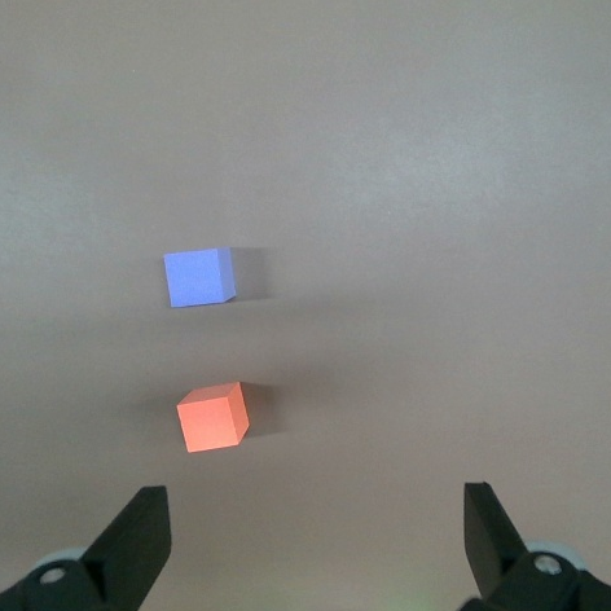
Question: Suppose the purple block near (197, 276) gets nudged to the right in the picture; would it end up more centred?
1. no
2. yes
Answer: 2.

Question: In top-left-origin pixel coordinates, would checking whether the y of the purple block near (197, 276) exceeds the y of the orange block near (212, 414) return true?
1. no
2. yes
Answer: 1.

